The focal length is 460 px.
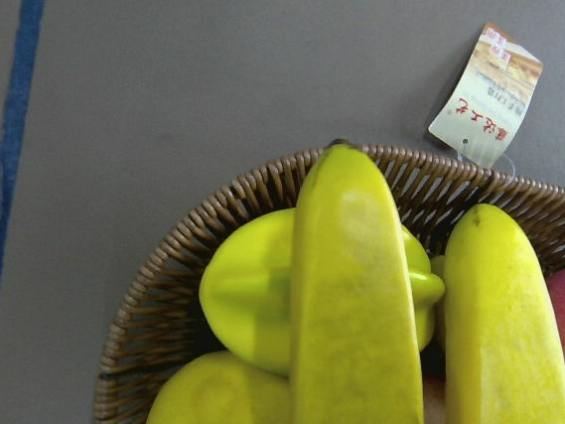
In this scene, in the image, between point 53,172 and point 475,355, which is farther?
point 53,172

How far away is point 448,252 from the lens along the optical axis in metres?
0.20

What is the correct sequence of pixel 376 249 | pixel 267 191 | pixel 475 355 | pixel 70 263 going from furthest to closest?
1. pixel 70 263
2. pixel 267 191
3. pixel 475 355
4. pixel 376 249

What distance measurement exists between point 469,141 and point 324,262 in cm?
15.1

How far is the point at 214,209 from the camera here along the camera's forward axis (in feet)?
0.62

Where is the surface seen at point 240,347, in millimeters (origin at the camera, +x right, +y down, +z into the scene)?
(-16, 52, 177)

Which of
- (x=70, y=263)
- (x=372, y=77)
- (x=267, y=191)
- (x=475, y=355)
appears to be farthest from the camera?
(x=372, y=77)

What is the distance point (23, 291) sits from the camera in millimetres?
216

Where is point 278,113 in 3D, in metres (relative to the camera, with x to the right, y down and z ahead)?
(-0.002, -0.050, 0.235)

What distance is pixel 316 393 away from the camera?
0.13 m

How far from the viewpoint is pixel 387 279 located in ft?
0.45

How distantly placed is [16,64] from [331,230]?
172 millimetres

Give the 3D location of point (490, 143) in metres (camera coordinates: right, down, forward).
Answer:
(0.111, -0.037, 0.249)

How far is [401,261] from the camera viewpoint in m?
0.14

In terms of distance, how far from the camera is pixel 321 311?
13.5 cm

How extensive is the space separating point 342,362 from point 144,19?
183mm

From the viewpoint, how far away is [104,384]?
7.28 inches

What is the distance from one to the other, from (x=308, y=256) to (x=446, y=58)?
0.551ft

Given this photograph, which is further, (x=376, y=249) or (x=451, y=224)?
(x=451, y=224)

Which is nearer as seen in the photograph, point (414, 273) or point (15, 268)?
point (414, 273)

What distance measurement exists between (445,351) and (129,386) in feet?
0.43

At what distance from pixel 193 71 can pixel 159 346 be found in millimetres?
131

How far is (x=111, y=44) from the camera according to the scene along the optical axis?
0.715 feet
